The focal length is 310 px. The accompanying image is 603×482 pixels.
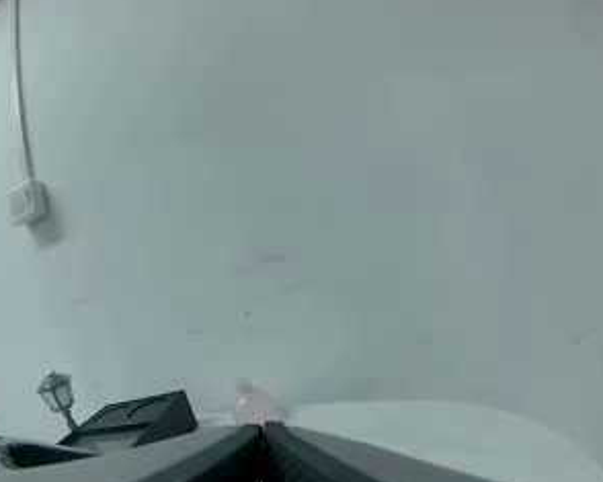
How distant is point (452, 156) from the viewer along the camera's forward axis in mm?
560

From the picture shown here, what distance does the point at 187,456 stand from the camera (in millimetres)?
72

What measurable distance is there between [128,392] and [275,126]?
65.3 cm

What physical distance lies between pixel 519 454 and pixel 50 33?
4.148 ft

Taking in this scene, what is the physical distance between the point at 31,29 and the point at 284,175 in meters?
0.890

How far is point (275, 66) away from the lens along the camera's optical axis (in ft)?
1.906

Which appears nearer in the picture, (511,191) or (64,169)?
(511,191)

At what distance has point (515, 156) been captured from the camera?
554 mm

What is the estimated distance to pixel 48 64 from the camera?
61.4 cm

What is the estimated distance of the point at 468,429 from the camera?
0.317 meters

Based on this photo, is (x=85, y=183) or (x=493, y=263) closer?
(x=493, y=263)

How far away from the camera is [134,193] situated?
0.590 m

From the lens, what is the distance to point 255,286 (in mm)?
572

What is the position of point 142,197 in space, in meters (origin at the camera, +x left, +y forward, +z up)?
(0.324, 0.588, 0.094)

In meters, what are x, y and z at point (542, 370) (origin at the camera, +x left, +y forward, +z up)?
(-0.517, 0.536, -0.258)

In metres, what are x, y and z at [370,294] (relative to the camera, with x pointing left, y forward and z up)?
(-0.128, 0.560, -0.097)

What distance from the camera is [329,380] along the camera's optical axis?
55.8cm

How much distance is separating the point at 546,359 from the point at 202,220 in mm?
768

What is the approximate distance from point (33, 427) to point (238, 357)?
686 mm

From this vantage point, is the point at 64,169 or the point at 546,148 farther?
the point at 64,169

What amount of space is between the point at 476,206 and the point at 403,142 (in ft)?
0.602
